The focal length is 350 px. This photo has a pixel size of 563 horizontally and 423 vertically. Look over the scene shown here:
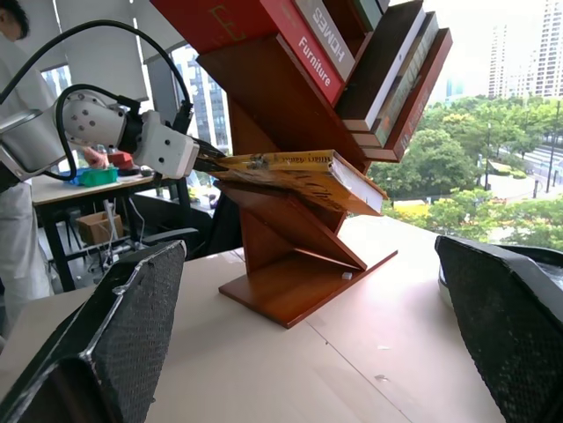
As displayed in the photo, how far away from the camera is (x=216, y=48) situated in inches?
16.10

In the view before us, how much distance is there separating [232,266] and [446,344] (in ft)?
1.242

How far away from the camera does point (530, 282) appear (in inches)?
2.59

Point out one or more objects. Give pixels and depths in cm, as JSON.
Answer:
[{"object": "bookshelf", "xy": [299, 256], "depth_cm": 65.9}]

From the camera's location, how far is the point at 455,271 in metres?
0.091

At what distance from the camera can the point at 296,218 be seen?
0.510 meters

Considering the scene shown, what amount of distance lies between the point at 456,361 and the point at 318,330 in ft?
0.524

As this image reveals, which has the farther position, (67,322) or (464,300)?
(464,300)

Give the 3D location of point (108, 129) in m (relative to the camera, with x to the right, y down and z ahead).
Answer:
(-0.186, -0.092, 0.380)

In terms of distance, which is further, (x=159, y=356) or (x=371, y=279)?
(x=371, y=279)

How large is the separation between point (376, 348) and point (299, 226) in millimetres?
210

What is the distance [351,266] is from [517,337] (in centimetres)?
53.6

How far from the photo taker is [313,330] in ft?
1.468

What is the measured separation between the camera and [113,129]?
1.251 ft

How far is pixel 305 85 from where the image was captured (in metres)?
0.409

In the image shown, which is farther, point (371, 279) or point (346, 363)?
point (371, 279)

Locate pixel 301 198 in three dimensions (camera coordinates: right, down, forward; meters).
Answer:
(0.036, -0.019, 0.500)

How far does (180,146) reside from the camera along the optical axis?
1.251 feet
